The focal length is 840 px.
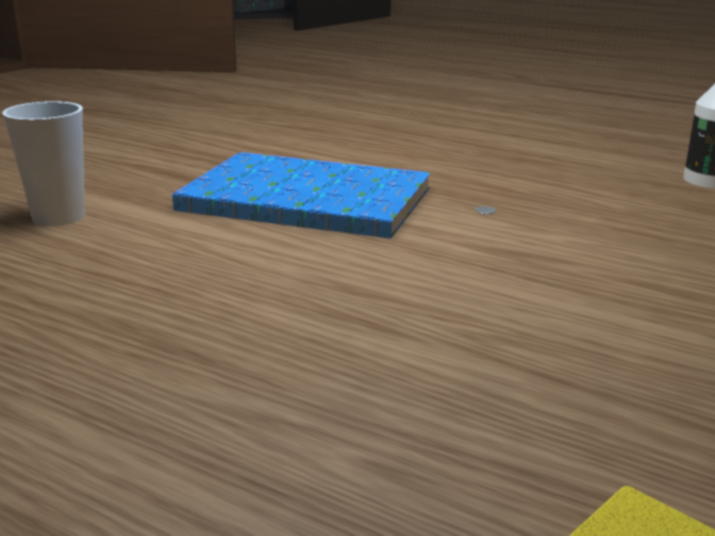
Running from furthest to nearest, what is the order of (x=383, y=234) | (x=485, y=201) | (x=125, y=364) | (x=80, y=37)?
1. (x=80, y=37)
2. (x=485, y=201)
3. (x=383, y=234)
4. (x=125, y=364)

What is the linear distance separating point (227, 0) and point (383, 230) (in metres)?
0.866

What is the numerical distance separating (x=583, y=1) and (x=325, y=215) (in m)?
2.193

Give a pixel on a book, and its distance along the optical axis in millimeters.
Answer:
(306, 194), 903 millimeters

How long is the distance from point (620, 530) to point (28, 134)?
65.3cm

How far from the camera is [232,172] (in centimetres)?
96.8

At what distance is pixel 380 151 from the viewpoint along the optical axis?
1120 mm

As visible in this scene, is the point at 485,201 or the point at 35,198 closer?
the point at 35,198

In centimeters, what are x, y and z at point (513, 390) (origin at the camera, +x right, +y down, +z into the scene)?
(10.9, 8.6, 58.4)

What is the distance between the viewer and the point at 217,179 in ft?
3.104

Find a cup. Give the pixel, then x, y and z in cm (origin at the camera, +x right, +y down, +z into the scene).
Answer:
(49, 158), at (-30.2, -10.7, 82.8)

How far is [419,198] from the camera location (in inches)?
37.29

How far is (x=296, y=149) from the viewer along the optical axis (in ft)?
3.693

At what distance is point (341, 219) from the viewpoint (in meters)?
0.847

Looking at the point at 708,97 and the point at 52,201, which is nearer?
the point at 52,201

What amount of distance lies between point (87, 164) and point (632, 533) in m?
0.839

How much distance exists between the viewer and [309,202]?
87.8 centimetres

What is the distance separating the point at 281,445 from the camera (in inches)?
20.71

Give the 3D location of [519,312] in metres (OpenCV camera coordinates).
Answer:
(0.135, 0.037, 0.694)
